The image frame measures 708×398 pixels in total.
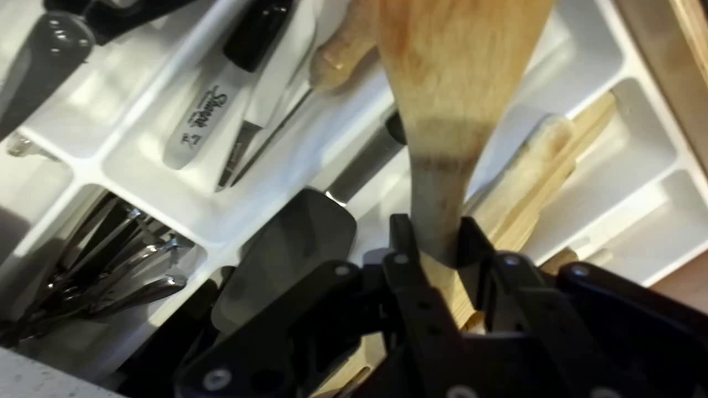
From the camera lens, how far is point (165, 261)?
272mm

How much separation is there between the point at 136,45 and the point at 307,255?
177mm

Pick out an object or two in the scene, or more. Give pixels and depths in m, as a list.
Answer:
- wooden spatula (459, 99): 0.131 m
- dividers (89, 171): 0.236 m

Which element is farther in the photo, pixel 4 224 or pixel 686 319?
pixel 4 224

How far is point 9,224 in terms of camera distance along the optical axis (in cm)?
28.6

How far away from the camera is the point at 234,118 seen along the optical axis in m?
0.274

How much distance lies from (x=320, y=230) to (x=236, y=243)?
0.216 ft

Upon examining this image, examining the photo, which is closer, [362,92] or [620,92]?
[362,92]

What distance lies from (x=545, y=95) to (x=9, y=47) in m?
0.329

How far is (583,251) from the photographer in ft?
1.244

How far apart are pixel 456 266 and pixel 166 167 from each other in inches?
8.37

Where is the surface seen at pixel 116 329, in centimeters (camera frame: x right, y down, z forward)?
(-18.2, 9.7, 30.8)

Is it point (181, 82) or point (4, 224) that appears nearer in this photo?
point (181, 82)

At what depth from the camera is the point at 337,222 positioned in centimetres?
31.9

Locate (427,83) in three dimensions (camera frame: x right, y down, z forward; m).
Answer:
(0.023, -0.037, 0.130)

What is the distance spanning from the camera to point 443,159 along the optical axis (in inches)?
5.51

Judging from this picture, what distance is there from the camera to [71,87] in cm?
24.8

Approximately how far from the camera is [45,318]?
301 mm
